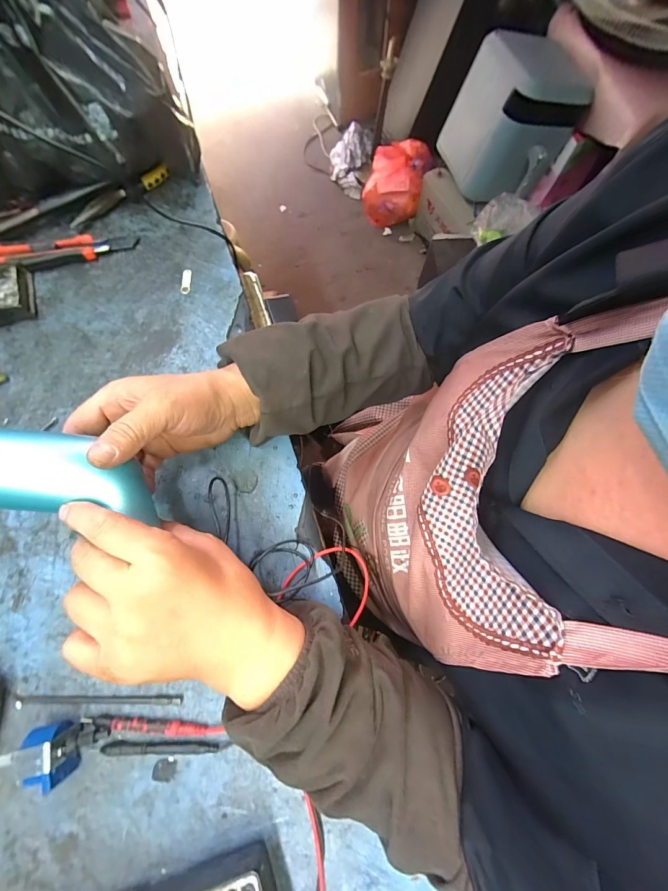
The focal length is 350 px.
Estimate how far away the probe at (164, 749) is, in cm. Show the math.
Edges: (100, 748), (227, 747)
True span ≈ 11.1 cm
Apparent span = sqrt((227 - 100)^2 + (748 - 747)^2) = 127 px
Distance from the camera = focal length * true span / apparent span = 350 * 11.1 / 127 = 30.6 cm
